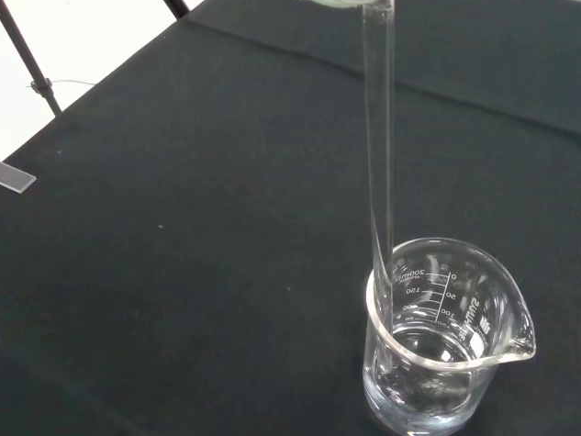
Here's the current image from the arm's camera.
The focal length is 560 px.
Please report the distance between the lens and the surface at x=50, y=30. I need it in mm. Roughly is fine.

1970 mm

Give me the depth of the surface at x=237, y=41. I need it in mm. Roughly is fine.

556 mm

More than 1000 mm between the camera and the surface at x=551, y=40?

nope

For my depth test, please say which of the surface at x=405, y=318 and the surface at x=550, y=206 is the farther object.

the surface at x=550, y=206

